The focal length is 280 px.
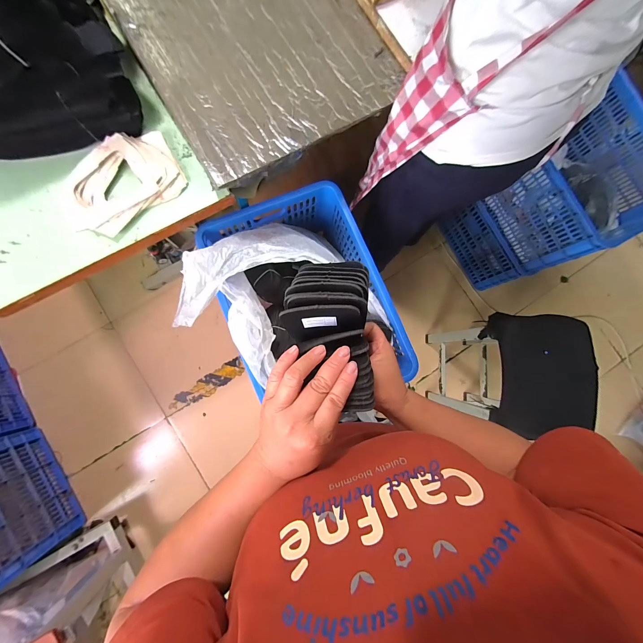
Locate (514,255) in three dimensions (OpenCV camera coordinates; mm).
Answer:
(769, -263, 1096)

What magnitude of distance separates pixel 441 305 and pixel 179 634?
144.4cm

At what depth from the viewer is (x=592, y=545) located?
0.176 metres

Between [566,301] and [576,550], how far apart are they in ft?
5.603

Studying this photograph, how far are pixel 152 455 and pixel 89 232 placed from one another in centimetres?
106.9

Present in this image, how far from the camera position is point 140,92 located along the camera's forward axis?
0.591m

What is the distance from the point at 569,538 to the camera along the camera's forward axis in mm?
182

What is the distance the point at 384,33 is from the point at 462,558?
2.938 feet

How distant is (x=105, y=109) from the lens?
1.669 feet

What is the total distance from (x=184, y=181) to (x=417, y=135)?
19.07 inches

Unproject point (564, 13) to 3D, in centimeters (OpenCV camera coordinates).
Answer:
(28.4, -36.0, 32.1)

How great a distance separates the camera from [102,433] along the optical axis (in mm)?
1251

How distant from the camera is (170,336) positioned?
4.129ft

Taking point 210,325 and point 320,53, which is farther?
point 210,325

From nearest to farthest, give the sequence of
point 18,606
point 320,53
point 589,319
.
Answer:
point 320,53, point 18,606, point 589,319

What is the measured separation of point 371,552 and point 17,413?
1.626m

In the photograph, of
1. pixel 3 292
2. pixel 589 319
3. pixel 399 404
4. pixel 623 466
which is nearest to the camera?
pixel 623 466

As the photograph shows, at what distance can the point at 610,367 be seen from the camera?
145.0cm

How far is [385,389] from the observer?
357mm

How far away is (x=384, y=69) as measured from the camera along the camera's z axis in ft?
1.979

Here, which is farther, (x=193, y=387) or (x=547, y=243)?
(x=193, y=387)

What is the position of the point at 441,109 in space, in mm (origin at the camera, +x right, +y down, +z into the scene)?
(211, -373, 485)
